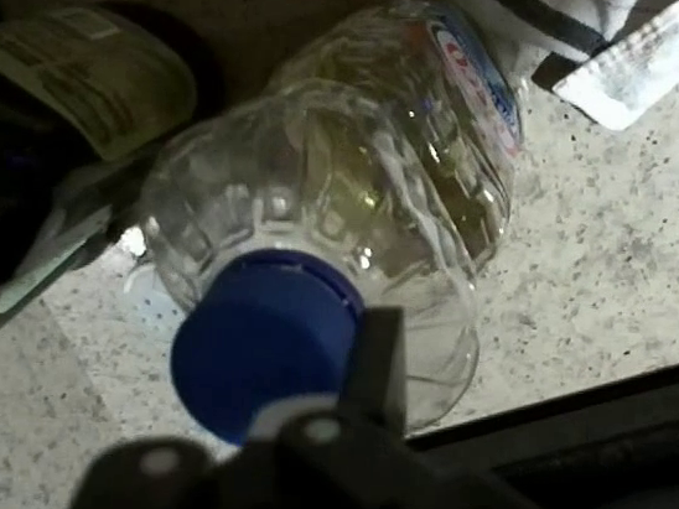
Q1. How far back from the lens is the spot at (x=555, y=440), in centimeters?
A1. 46.0 cm

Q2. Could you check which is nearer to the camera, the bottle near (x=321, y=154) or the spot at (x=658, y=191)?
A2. the bottle near (x=321, y=154)

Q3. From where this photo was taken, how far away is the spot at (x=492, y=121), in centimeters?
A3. 36.4 cm

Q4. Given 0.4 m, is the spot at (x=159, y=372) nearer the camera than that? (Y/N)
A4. N

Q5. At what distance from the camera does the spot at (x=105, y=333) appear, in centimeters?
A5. 55.6 cm

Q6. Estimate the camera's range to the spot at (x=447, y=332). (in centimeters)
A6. 23.9 cm

